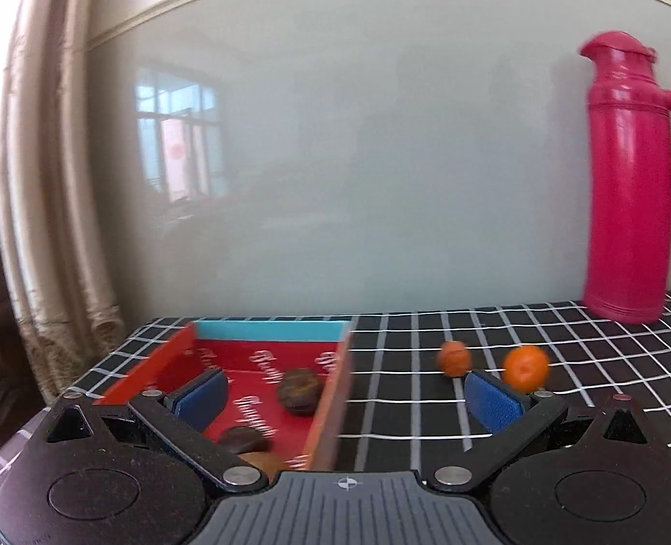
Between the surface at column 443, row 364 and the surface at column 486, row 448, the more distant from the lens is the surface at column 443, row 364.
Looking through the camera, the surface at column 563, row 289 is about 0.466 metres away.
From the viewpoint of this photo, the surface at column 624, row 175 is 0.325 metres away.
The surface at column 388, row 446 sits 0.243 metres from the camera.
